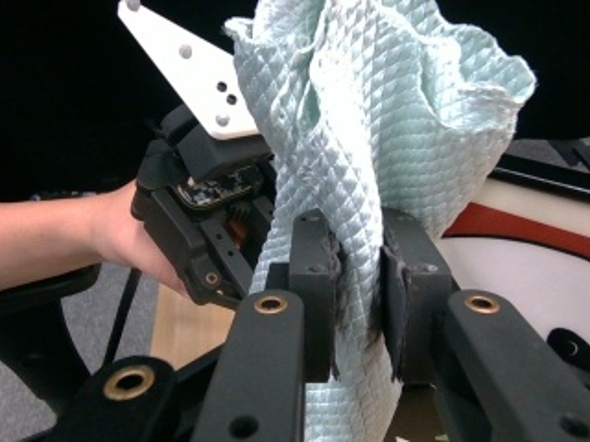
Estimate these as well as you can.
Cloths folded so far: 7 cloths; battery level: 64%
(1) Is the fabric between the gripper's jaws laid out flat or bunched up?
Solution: Bunched up
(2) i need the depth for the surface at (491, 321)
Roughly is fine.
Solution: ~6 centimeters
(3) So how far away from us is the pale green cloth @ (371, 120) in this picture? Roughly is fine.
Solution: ~8 centimeters
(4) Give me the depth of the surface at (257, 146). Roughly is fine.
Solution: ~18 centimeters
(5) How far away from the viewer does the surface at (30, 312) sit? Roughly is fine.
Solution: ~37 centimeters
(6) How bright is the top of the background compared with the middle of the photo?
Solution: The top of the background is almost black, while the middle of the photo is well lit.
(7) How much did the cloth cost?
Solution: Can't tell from the photo
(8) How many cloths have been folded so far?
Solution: 7 cloths have been folded so far.
